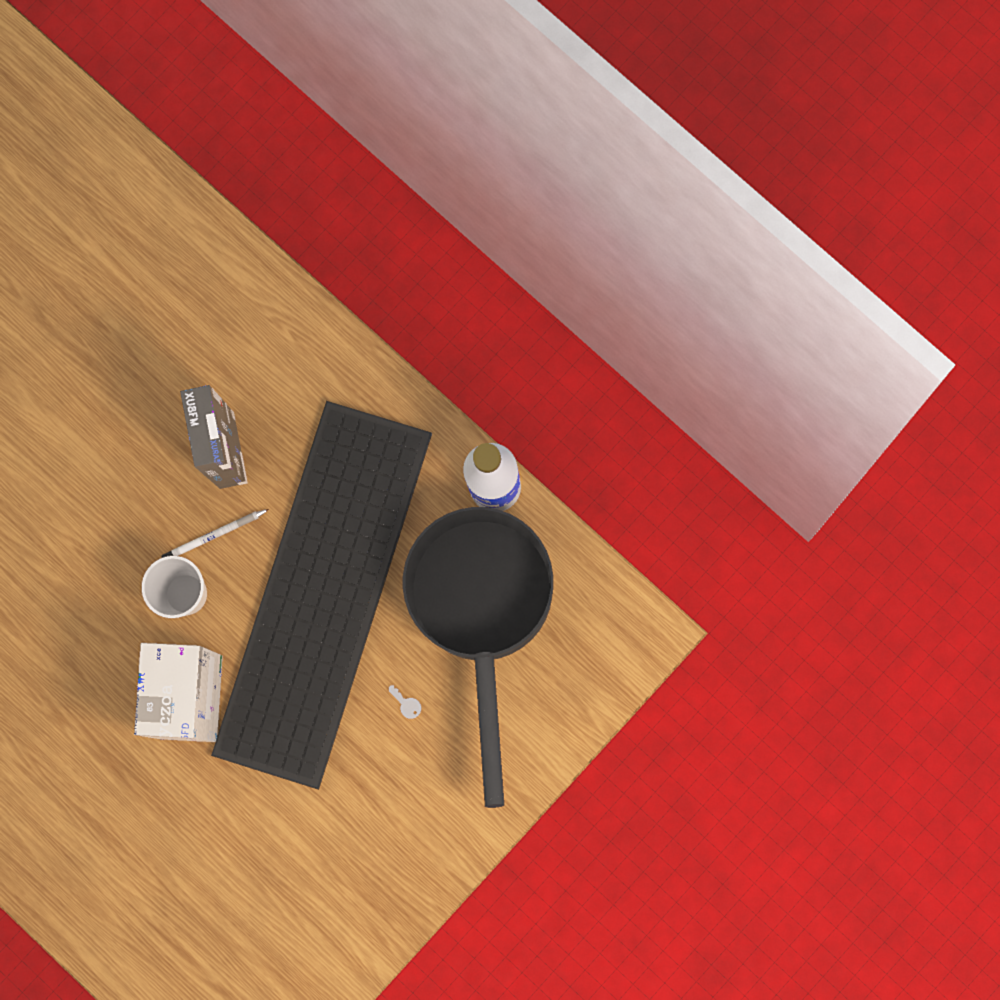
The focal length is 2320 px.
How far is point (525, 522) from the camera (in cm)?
270.1
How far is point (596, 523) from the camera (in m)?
3.417
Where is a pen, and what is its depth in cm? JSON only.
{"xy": [215, 534], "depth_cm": 270.4}
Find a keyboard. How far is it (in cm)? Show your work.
Location: (322, 595)
Opposite edges: (265, 772), (378, 416)
Apparent size = √((378 - 265)² + (772 - 416)²) = 374 px
Actual size ≈ 43.2 cm
Depth = focal length · actual size / apparent size = 2320 · 43.2 / 374 = 268.0 cm
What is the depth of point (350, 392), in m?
2.730
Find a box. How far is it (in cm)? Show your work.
Location: (178, 692)
Opposite edges: (175, 739), (181, 645)
Apparent size = √((181 - 175)² + (739 - 645)²) = 94 px
Actual size ≈ 10.2 cm
Depth = focal length · actual size / apparent size = 2320 · 10.2 / 94 = 251.7 cm
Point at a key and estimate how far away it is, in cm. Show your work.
Location: (406, 704)
Opposite edges: (390, 687), (417, 714)
Apparent size = √((417 - 390)² + (714 - 687)²) = 38 px
Actual size ≈ 4.5 cm
Depth = focal length · actual size / apparent size = 2320 · 4.5 / 38 = 274.7 cm
